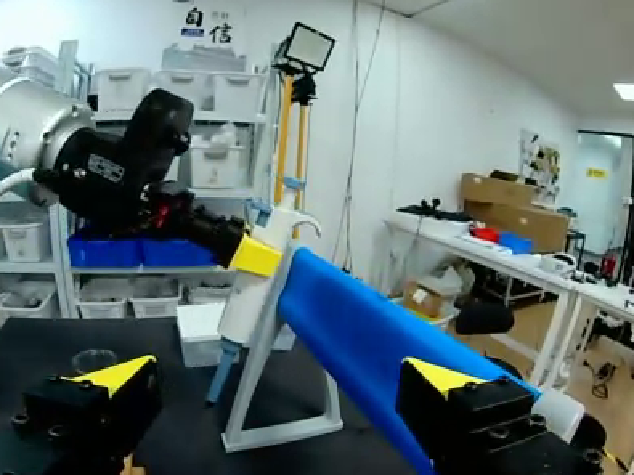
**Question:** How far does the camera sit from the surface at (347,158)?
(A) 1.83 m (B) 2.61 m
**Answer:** (B)

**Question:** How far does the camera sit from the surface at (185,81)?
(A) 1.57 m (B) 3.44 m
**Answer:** (A)

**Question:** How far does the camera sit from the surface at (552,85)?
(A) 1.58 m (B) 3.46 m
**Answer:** (B)

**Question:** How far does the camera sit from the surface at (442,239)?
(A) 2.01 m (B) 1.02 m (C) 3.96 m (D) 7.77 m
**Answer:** (A)

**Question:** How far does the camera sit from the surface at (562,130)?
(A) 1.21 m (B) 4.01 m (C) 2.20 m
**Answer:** (B)

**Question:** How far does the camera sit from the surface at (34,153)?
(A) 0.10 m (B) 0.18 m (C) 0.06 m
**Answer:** (B)

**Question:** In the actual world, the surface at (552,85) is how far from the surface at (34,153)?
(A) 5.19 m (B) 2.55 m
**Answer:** (A)

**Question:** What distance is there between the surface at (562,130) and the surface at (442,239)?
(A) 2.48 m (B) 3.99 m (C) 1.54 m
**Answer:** (B)

